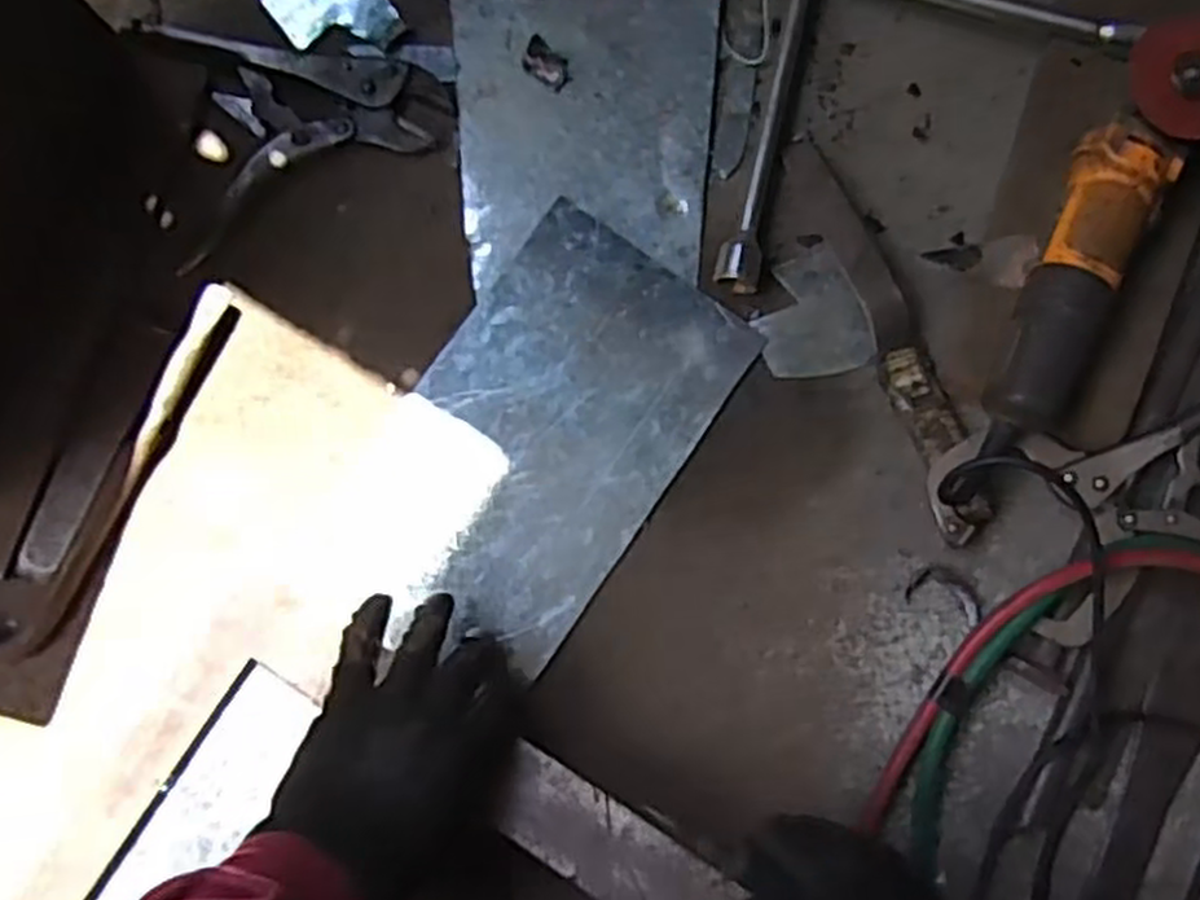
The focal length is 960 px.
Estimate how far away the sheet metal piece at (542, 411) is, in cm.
66.6
